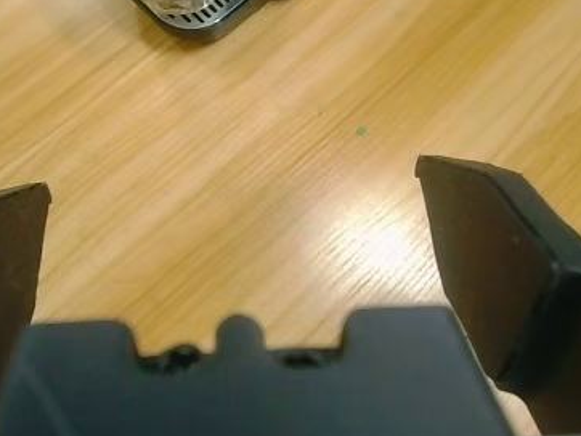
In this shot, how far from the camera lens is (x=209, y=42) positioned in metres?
0.34

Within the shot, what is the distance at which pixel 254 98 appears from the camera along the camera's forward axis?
331 mm

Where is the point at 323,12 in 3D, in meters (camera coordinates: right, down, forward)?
(0.023, -0.152, 0.358)

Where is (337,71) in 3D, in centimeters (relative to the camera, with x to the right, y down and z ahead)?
(3.3, -10.5, 34.8)

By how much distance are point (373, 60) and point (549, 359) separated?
0.991 feet

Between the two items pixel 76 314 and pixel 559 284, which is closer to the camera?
pixel 559 284

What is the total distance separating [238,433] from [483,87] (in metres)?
0.37

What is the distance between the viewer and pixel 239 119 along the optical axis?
32.5 centimetres

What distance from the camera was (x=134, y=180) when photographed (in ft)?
0.98

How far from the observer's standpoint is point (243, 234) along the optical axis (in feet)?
1.00

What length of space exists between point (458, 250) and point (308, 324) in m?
0.20

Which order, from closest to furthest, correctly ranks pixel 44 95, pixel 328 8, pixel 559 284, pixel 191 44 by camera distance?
1. pixel 559 284
2. pixel 44 95
3. pixel 191 44
4. pixel 328 8

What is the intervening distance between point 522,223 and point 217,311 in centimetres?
22.6

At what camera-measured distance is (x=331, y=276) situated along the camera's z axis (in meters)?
0.31

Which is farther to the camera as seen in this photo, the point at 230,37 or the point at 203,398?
the point at 230,37

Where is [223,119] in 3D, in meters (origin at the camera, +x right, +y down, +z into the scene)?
(-0.046, -0.068, 0.323)

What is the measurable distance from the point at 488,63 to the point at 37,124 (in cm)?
32.3

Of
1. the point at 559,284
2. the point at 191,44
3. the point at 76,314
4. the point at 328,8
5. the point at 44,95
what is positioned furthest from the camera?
the point at 328,8

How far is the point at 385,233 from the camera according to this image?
32.4 centimetres

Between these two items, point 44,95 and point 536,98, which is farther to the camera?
point 536,98

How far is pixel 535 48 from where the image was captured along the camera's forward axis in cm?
38.2

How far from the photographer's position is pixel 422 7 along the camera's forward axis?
37.4cm

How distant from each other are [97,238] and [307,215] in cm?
13.6
